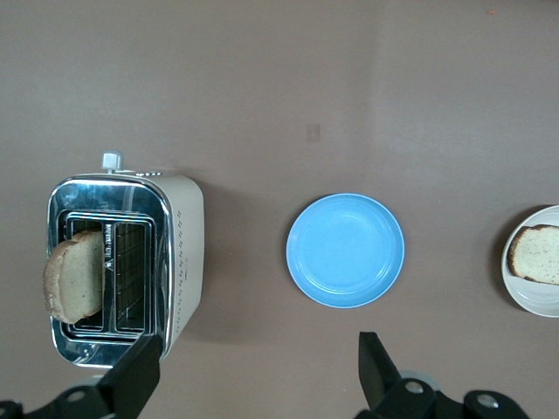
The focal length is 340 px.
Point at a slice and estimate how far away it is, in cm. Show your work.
Pixel: (72, 277)
Opposite edges: (73, 236), (73, 323)
Apparent size = 323 - 236 = 87 px
True size ≈ 10.2 cm
Depth = focal length × true size / apparent size = 340 × 10.2 / 87 = 39.9 cm
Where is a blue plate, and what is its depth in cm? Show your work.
Pixel: (346, 239)
Opposite edges: (286, 250), (403, 250)
Apparent size = 403 - 286 = 117 px
True size ≈ 19.8 cm
Depth = focal length × true size / apparent size = 340 × 19.8 / 117 = 57.5 cm
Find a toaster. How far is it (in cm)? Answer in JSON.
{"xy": [148, 213], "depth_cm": 39.9}
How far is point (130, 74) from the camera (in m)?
0.553
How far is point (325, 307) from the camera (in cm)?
60.7
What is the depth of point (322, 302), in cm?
58.5
